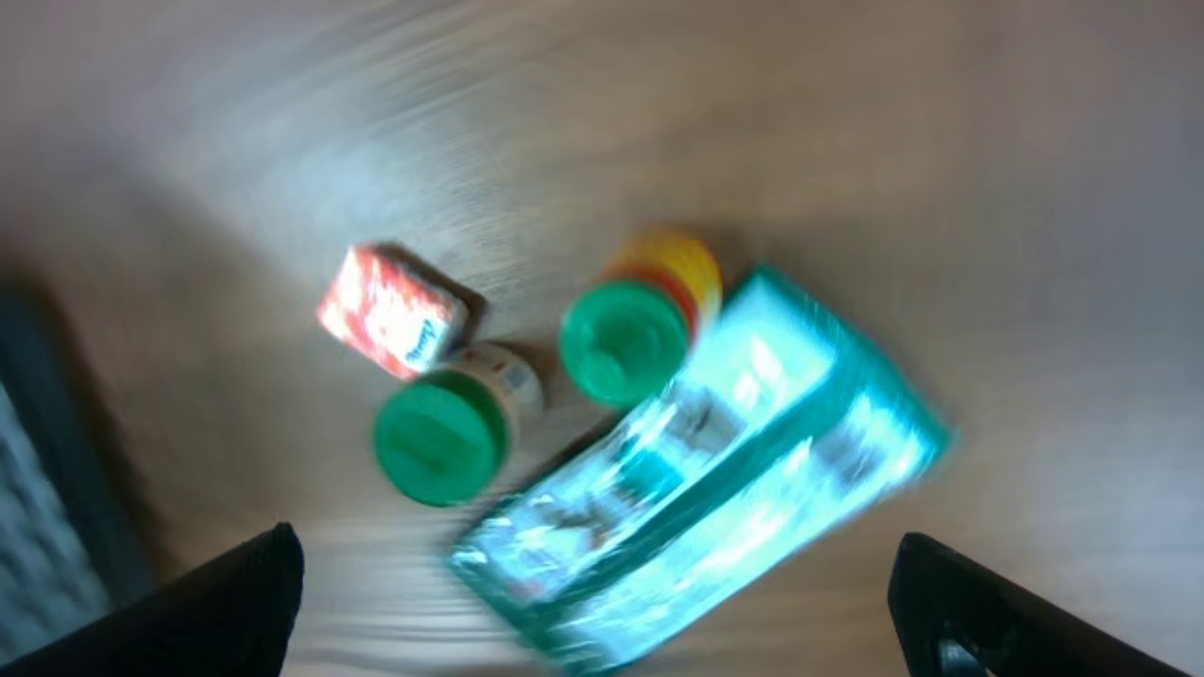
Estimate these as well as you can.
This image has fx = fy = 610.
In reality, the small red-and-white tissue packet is 7.7 centimetres wide.
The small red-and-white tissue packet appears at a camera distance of 35.0 centimetres.
